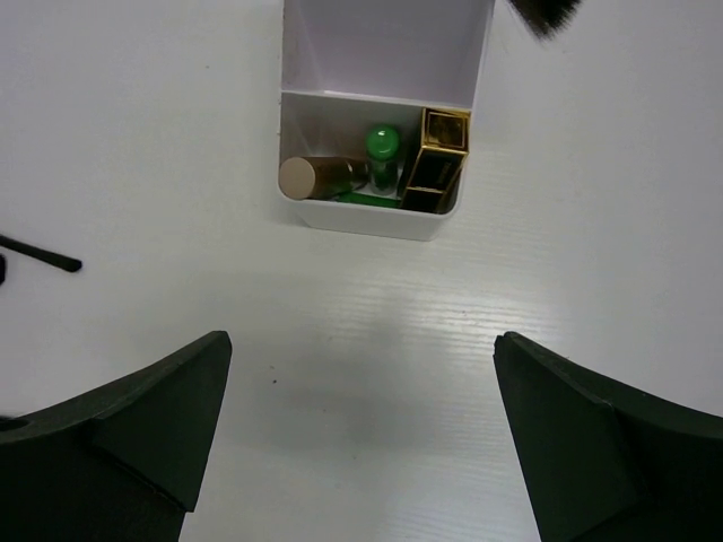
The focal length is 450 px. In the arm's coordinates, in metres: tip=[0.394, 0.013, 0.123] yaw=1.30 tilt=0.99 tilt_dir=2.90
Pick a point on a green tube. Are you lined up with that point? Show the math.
Green tube: at (383, 153)
Where the gripper would land if lowered vertically: (375, 339)
Gap right in the image ≈ 0.008 m
Gap up in the image ≈ 0.094 m
Image right, in the arm's axes = (cos(yaw), sin(yaw)) = (cos(1.30), sin(1.30)) = (0.267, 0.964)
Image up, in the arm's axes = (-sin(yaw), cos(yaw)) = (-0.964, 0.267)
Move = gap right · image right + gap up · image up = 0.008 · (0.267, 0.964) + 0.094 · (-0.964, 0.267) = (-0.088, 0.033) m
Target = tip + move = (0.394, 0.013) + (-0.088, 0.033) = (0.306, 0.046) m
Distance to move = √((-0.088)² + 0.033²) = 0.094 m
Lined up (within 0.02 m)? 0.094 ≥ 0.02, so no
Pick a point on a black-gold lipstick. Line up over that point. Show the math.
Black-gold lipstick: at (435, 158)
Where the gripper would land if lowered vertically: (375, 339)
Gap right in the image ≈ 0.032 m
Gap up in the image ≈ 0.084 m
Image right, in the arm's axes = (cos(yaw), sin(yaw)) = (cos(1.30), sin(1.30)) = (0.267, 0.964)
Image up, in the arm's axes = (-sin(yaw), cos(yaw)) = (-0.964, 0.267)
Move = gap right · image right + gap up · image up = 0.032 · (0.267, 0.964) + 0.084 · (-0.964, 0.267) = (-0.072, 0.053) m
Target = tip + move = (0.394, 0.013) + (-0.072, 0.053) = (0.322, 0.066) m
Distance to move = √((-0.072)² + 0.053²) = 0.089 m
Lined up before moving (within 0.02 m)? 0.089 ≥ 0.02, so no
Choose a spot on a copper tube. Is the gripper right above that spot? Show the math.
Copper tube: at (315, 178)
Where the gripper would land if lowered vertically: (375, 339)
Gap right in the image ≈ -0.025 m
Gap up in the image ≈ 0.078 m
Image right, in the arm's axes = (cos(yaw), sin(yaw)) = (cos(1.30), sin(1.30)) = (0.267, 0.964)
Image up, in the arm's axes = (-sin(yaw), cos(yaw)) = (-0.964, 0.267)
Move = gap right · image right + gap up · image up = -0.025 · (0.267, 0.964) + 0.078 · (-0.964, 0.267) = (-0.082, -0.003) m
Target = tip + move = (0.394, 0.013) + (-0.082, -0.003) = (0.312, 0.010) m
Distance to move = √((-0.082)² + (-0.003)²) = 0.082 m
Lined up (within 0.02 m)? 0.082 ≥ 0.02, so no
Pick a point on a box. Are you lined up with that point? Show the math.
Box: at (374, 220)
Where the gripper would land if lowered vertically: (375, 339)
Gap right in the image ≈ 0.002 m
Gap up in the image ≈ 0.066 m
Image right, in the arm's axes = (cos(yaw), sin(yaw)) = (cos(1.30), sin(1.30)) = (0.267, 0.964)
Image up, in the arm's axes = (-sin(yaw), cos(yaw)) = (-0.964, 0.267)
Move = gap right · image right + gap up · image up = 0.002 · (0.267, 0.964) + 0.066 · (-0.964, 0.267) = (-0.063, 0.020) m
Target = tip + move = (0.394, 0.013) + (-0.063, 0.020) = (0.331, 0.033) m
Distance to move = √((-0.063)² + 0.020²) = 0.066 m
Lined up (within 0.02 m)? 0.066 ≥ 0.02, so no
